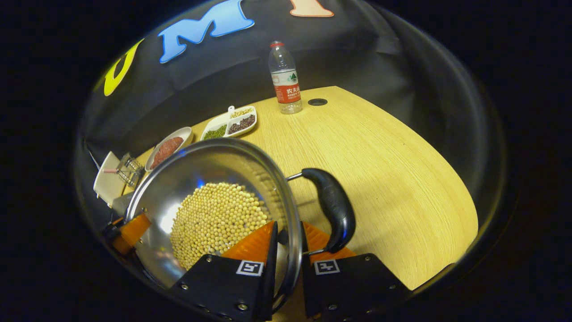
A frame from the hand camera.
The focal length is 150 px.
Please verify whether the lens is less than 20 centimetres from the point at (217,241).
yes
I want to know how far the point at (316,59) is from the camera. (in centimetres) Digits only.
35.5
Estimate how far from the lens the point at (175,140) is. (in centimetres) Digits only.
35.7
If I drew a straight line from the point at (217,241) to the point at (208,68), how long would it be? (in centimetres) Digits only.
52.5
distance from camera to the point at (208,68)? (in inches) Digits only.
12.2
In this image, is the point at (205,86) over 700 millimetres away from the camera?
no
